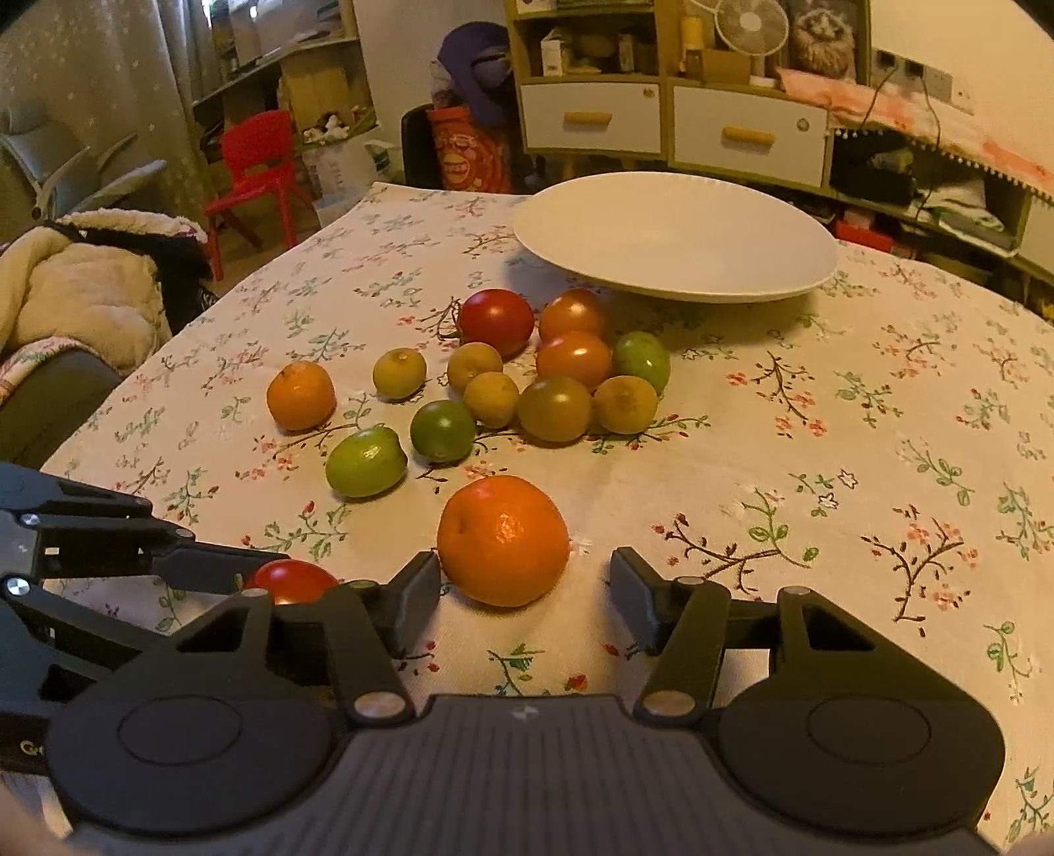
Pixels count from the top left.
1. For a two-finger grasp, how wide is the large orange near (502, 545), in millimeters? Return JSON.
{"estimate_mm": 41}
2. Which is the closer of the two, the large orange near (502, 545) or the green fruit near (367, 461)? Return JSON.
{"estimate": "large orange"}
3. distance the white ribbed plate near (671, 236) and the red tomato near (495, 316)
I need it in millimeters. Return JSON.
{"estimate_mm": 172}
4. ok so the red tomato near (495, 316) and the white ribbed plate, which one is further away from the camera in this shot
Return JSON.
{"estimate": "white ribbed plate"}
